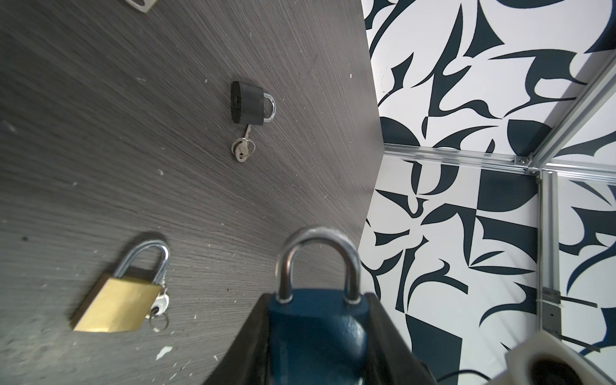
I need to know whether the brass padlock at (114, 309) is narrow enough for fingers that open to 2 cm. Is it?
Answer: No.
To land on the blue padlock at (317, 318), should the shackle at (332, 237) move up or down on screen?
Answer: Down.
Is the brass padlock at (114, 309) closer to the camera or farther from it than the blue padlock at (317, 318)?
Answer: Farther.
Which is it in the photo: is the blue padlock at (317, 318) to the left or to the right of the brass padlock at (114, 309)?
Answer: Right.
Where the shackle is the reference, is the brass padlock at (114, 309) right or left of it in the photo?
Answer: Left.
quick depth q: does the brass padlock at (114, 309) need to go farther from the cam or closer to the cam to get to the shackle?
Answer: Closer.
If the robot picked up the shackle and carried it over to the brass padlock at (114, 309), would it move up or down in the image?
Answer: Down.
